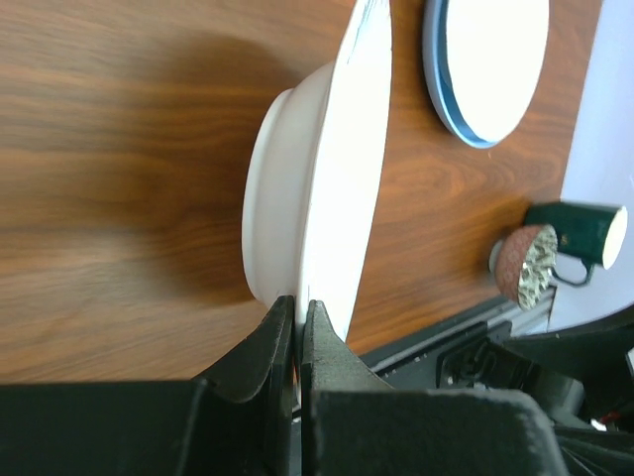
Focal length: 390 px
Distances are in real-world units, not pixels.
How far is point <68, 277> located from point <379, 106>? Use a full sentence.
Point <68, 277> and point <379, 106> are 20.3 centimetres apart.
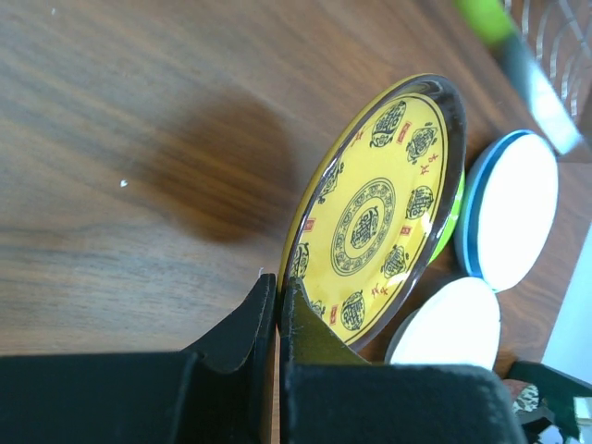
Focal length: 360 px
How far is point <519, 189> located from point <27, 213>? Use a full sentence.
Point <519, 189> and point <27, 213> are 47.3 centimetres apart.
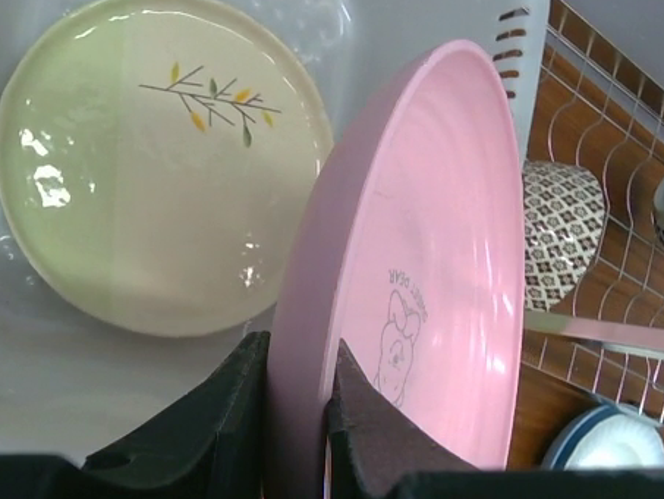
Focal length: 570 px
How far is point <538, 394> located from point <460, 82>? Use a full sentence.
Point <538, 394> and point <460, 82> are 43.2 centimetres apart.
